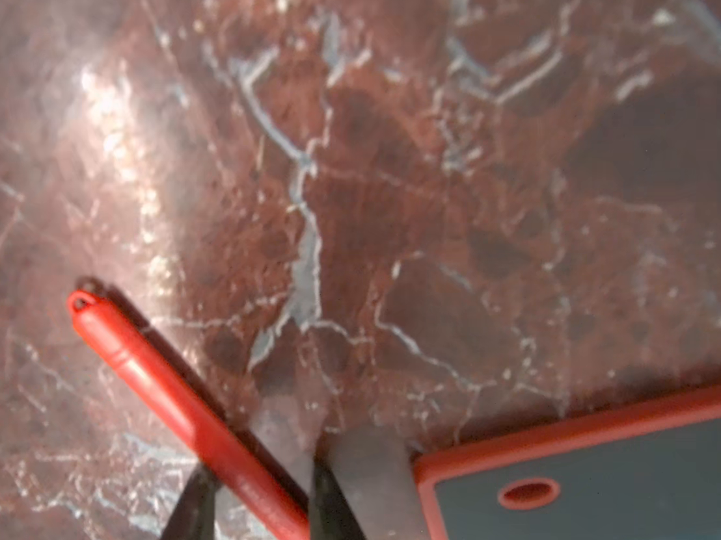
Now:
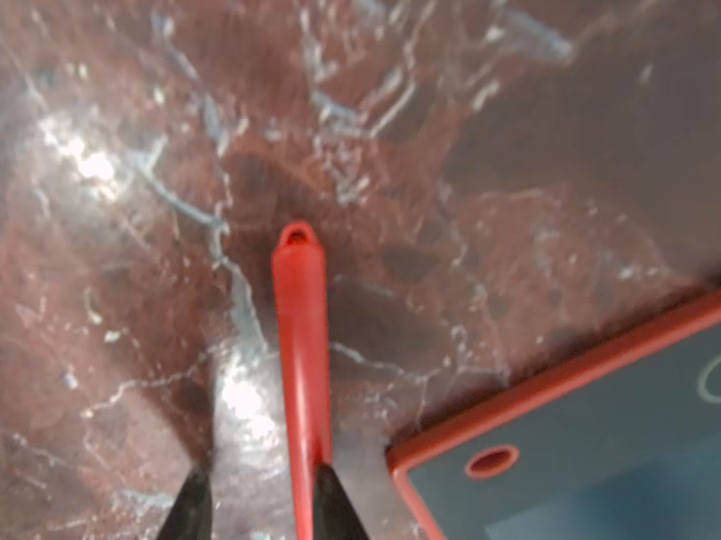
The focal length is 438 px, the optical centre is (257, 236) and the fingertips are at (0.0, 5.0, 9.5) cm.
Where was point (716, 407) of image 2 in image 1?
out of view
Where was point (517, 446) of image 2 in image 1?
[559, 482]
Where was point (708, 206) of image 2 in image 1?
out of view
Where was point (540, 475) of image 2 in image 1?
[574, 520]
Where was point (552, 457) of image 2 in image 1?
[593, 504]
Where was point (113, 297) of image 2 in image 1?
[172, 218]
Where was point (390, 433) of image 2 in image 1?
[425, 438]
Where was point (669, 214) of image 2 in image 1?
out of view
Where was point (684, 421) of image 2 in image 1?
out of view
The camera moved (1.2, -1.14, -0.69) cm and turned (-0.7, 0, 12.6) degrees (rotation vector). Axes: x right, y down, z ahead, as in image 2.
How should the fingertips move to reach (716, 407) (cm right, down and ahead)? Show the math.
Same point in image 1: out of view, so can't triangulate
Estimated depth ≈ 8.9 cm
Right of the camera ≈ 9.3 cm
Down from the camera ≈ 3.3 cm
From the fingertips = (right, down, depth) − fingertips = (9.3, 3.3, 8.9) − (0.0, 5.0, 9.5) = (9.3, -1.7, -0.6) cm
Is that point where the fingertips would close? no
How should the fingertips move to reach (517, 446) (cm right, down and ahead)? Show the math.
Same point in image 1: (559, 482)
Lens distortion: small
Corrected for the turn = (559, 482) rotated by (0.7, 0, -12.6) degrees = (603, 404)
Parallax in x = 603 − 517 = 86 px
Pixels from centre = 603 − 257 = 346 px
Depth = (focal length × move right − pixels from centre × move ahead) ÷ parallax = (438 × 1.2 − 346 × (-0.69)) ÷ 86 = (525.6 − (-238.74)) ÷ 86 = 764.34 ÷ 86 = 8.9 cm
Right of the camera ≈ 5.3 cm
Down from the camera ≈ 4.0 cm
From the fingertips = (right, down, depth) − fingertips = (5.3, 4.0, 8.9) − (0.0, 5.0, 9.5) = (5.3, -1.0, -0.6) cm
Is that point where the fingertips would close? no
